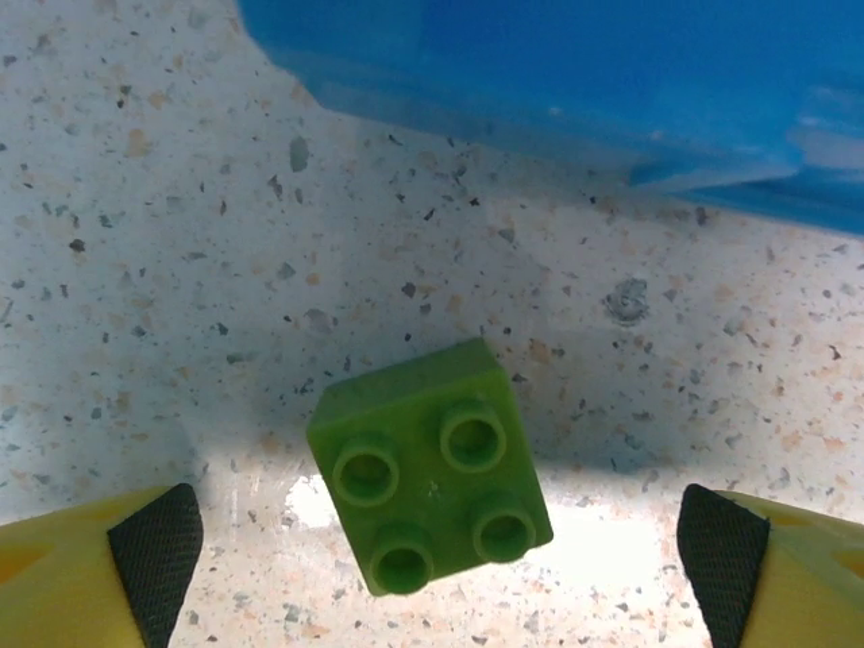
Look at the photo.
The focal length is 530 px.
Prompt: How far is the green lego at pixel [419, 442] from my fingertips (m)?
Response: about 0.022 m

